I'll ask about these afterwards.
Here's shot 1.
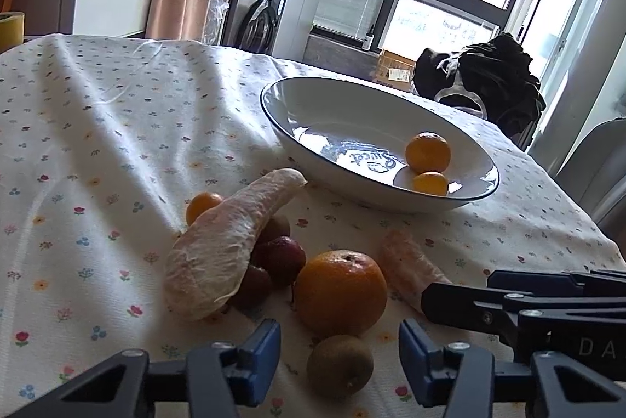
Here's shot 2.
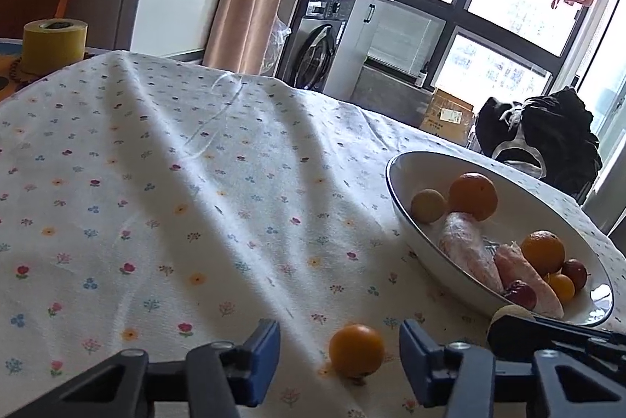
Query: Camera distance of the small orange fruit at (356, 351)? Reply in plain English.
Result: 17.4cm from the camera.
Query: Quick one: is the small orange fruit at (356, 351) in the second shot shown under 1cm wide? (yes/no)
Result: no
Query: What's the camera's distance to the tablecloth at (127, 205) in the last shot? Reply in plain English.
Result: Roughly 21.9cm from the viewpoint.
